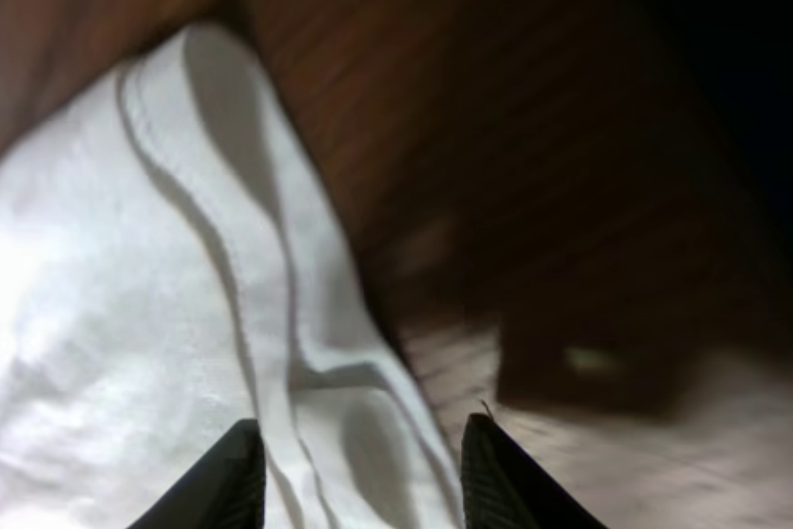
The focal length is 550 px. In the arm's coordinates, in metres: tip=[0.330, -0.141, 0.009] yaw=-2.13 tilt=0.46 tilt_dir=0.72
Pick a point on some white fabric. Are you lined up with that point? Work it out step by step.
White fabric: pixel (115, 307)
Where the gripper would land: (402, 402)
Error right in the image ~ -0.083 m
Error up in the image ~ 0.006 m
Image right, in the arm's axes = (cos(yaw), sin(yaw)) = (cos(-2.13), sin(-2.13)) = (-0.531, -0.848)
Image up, in the arm's axes = (-sin(yaw), cos(yaw)) = (0.848, -0.531)
Move = error right * image right + error up * image up = -0.083 * (-0.531, -0.848) + 0.006 * (0.848, -0.531) = (0.049, 0.067) m
Target = tip + move = (0.330, -0.141) + (0.049, 0.067) = (0.379, -0.074) m
Distance to move = sqrt(0.049**2 + 0.067**2) = 0.083 m
Lined up (within 0.02 m)? 0.083 >= 0.02, so no
